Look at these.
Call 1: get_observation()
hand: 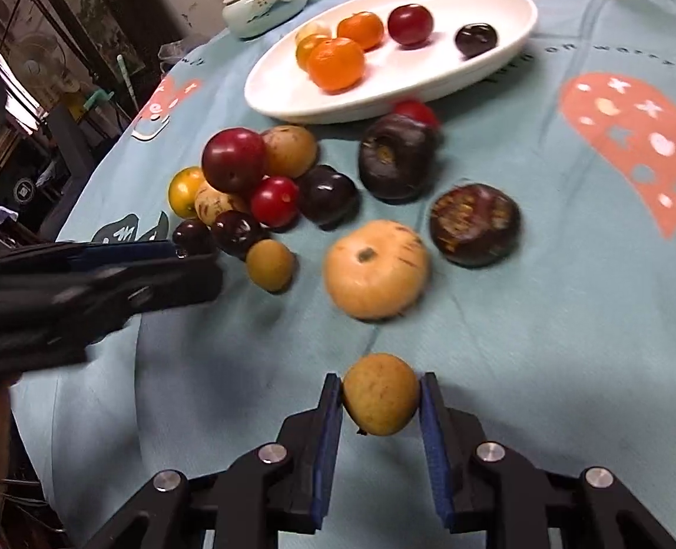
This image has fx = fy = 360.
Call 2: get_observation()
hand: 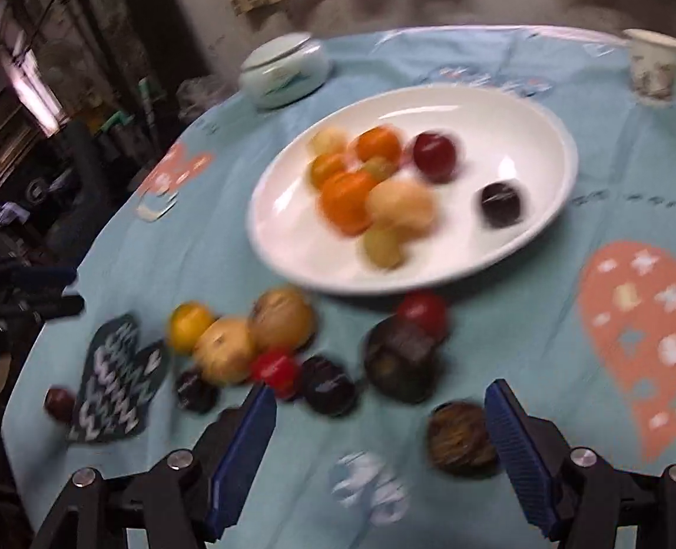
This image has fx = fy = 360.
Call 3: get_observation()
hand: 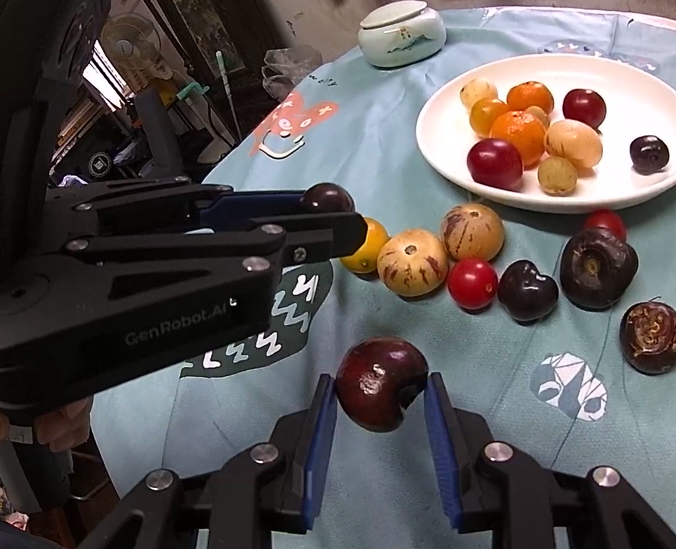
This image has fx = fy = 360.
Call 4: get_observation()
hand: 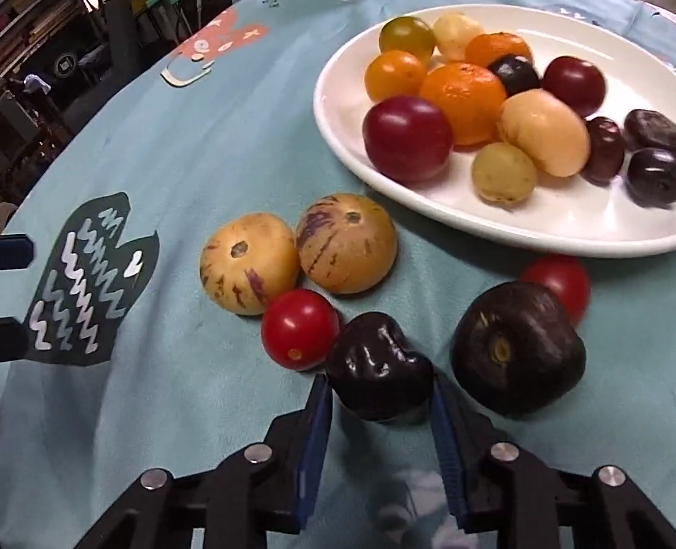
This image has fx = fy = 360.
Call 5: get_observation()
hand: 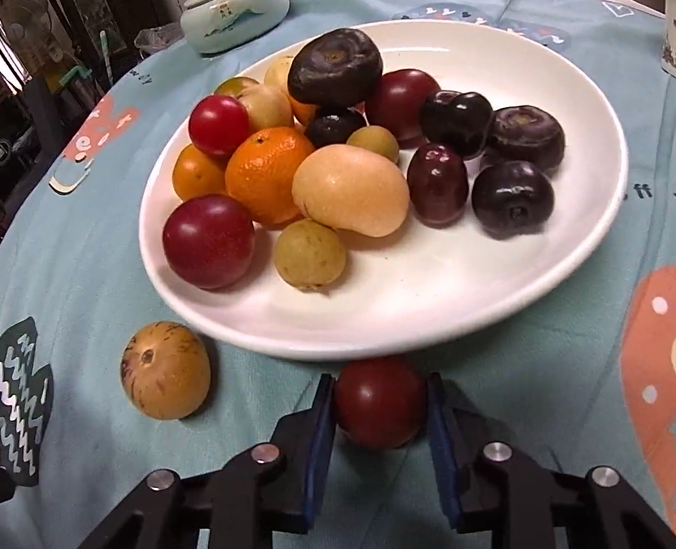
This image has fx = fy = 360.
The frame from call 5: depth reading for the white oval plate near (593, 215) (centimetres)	10.3
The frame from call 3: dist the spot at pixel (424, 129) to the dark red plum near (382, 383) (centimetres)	24.9
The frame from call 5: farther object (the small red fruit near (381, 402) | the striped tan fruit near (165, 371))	striped tan fruit
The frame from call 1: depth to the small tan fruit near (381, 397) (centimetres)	10.3
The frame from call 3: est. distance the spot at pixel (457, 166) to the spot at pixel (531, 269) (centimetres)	12.6
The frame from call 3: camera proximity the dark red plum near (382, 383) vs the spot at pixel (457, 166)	dark red plum near (382, 383)
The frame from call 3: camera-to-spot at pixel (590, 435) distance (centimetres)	13.5
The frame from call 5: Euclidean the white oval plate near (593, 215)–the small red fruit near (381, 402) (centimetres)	9.7
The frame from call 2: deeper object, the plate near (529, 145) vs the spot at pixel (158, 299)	spot at pixel (158, 299)
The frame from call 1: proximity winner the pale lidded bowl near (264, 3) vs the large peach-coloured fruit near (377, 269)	large peach-coloured fruit
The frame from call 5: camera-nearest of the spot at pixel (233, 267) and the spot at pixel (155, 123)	spot at pixel (233, 267)
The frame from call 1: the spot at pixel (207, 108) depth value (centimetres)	36.4
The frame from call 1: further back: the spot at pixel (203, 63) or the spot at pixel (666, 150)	spot at pixel (203, 63)
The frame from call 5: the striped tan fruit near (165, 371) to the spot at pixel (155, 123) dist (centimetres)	27.3
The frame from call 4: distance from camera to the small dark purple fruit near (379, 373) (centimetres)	10.6
